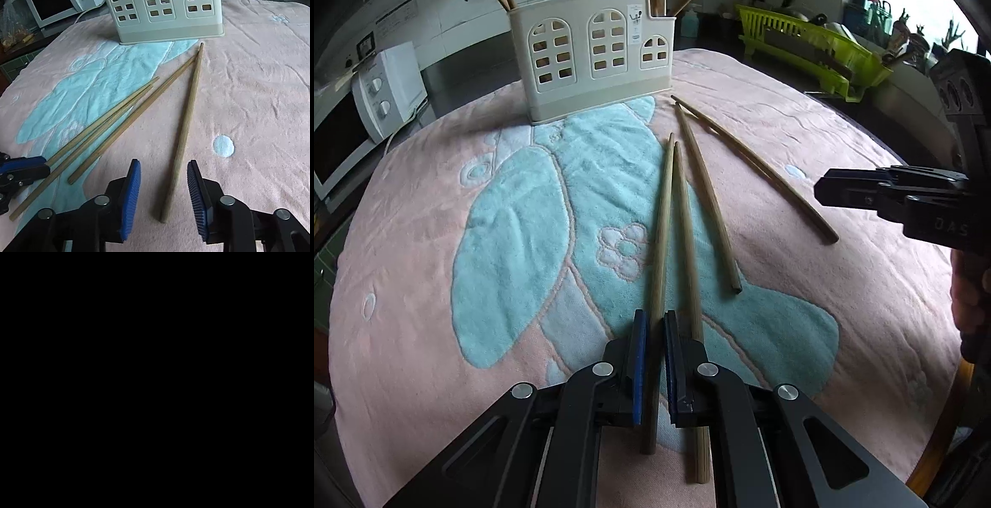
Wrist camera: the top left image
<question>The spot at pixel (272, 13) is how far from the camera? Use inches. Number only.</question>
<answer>12.1</answer>
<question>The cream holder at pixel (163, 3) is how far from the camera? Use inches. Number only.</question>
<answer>9.8</answer>
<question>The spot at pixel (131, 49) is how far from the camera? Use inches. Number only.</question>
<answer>12.1</answer>
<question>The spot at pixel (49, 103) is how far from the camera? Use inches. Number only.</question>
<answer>10.7</answer>
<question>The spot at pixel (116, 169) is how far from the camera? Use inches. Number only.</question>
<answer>6.7</answer>
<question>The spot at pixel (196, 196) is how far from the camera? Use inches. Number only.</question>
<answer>3.5</answer>
